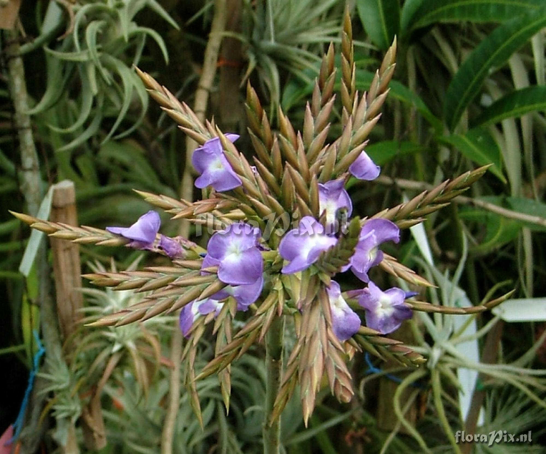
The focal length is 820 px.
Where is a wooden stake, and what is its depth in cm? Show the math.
Pixel: (66, 260)
Opposite edges: (62, 181), (67, 338)
Apparent size = sqrt((67 - 62)^2 + (338 - 181)^2) = 157 px
True size: about 13.5 cm
Depth = focal length * true size / apparent size = 820 * 13.5 / 157 = 70.5 cm
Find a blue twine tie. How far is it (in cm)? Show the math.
Pixel: (29, 387)
Opposite edges: (12, 442), (37, 332)
Apparent size = sqrt((37 - 12)^2 + (442 - 332)^2) = 113 px
True size: about 10.4 cm
Depth = focal length * true size / apparent size = 820 * 10.4 / 113 = 75.5 cm
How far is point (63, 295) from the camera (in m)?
0.712
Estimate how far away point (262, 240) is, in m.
0.475
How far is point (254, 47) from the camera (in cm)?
79.5
